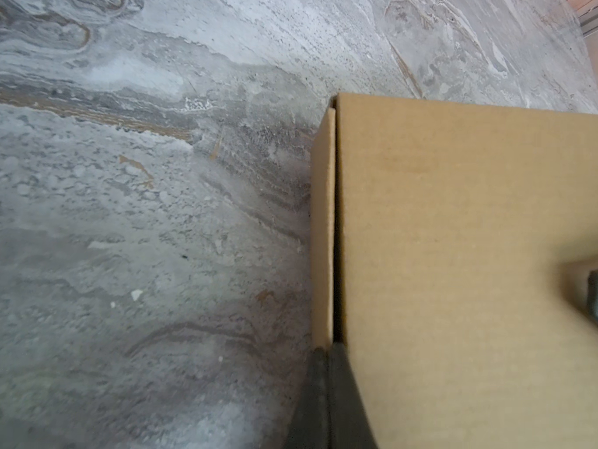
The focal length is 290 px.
The horizontal and vertical correction to target the box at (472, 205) is 6 centimetres to the right and 3 centimetres up.
Moving straight along its axis, the tool tip reaches the level of the box after 4 centimetres.
